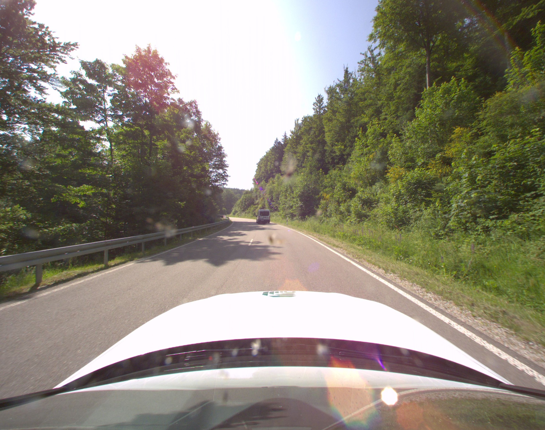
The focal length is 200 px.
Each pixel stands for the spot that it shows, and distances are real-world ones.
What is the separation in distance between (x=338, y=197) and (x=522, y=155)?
15439 mm

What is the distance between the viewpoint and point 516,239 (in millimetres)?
6153

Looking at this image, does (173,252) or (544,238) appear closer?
(544,238)

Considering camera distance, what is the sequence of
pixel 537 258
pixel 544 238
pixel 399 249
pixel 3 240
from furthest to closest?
pixel 3 240 → pixel 399 249 → pixel 544 238 → pixel 537 258

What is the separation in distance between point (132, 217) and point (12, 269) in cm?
1073

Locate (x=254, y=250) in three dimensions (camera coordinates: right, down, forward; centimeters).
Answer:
(-92, 158, 882)

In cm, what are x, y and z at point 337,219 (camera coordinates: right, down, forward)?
(600, 55, 1993)

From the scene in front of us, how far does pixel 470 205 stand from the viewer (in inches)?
337

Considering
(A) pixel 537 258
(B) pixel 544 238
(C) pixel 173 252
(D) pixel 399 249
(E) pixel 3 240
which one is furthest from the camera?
(E) pixel 3 240

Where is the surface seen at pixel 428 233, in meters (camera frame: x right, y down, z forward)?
(6.74, 0.84, 9.02)

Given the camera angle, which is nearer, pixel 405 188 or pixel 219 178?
pixel 405 188

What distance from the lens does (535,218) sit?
6.21 m

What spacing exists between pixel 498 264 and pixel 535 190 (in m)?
4.06

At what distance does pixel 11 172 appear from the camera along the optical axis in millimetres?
11625

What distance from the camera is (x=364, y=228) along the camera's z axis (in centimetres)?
1207

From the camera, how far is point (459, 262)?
5.39 m

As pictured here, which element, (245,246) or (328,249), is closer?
(328,249)

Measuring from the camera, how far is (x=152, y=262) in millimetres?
6908

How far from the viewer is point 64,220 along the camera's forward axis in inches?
563

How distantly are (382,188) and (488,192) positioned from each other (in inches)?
355

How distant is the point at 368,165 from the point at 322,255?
1740 cm

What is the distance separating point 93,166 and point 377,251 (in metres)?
25.4

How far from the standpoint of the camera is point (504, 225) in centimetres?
655
